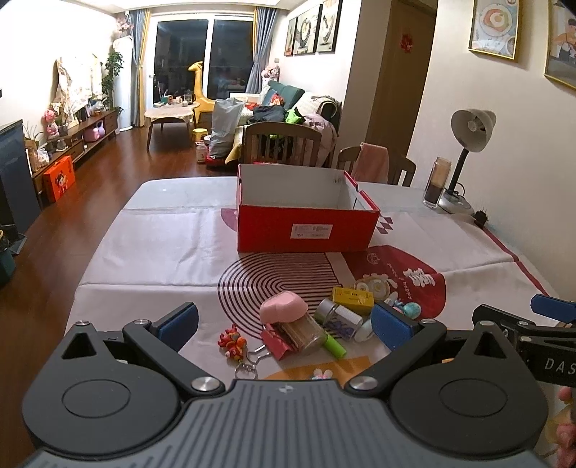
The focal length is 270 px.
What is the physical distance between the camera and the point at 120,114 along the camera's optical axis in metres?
3.65

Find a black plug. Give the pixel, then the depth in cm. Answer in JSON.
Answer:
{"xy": [481, 218], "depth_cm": 78.6}

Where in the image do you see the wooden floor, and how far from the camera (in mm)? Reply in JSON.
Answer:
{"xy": [108, 173], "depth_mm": 2477}

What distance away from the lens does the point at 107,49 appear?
9.272ft

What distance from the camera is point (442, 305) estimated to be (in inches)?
18.20

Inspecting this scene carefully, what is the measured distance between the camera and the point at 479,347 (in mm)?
71

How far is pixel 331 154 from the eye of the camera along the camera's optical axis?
7.583 ft

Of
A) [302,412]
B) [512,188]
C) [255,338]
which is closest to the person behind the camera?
[302,412]

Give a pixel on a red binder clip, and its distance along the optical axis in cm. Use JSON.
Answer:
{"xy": [275, 344], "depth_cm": 35.1}

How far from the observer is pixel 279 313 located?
0.37 m

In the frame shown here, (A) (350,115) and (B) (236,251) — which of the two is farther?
(A) (350,115)

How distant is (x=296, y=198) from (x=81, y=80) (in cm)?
377.1

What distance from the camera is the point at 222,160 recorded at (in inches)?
105.28

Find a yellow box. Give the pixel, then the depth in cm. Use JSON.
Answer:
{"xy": [352, 299], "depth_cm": 41.8}

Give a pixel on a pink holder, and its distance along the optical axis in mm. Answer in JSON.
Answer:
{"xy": [283, 306], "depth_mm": 366}

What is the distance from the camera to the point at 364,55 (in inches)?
73.33

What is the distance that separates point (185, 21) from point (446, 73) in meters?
4.58

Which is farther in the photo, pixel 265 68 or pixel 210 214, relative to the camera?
pixel 265 68

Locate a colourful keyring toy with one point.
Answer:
(232,342)

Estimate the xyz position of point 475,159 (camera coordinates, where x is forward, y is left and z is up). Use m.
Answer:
(0.929, -0.835, 0.351)

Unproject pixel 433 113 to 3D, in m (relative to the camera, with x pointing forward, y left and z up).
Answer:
(1.158, -0.788, 0.669)

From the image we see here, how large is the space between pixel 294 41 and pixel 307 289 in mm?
4044

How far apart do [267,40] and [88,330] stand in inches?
201.89
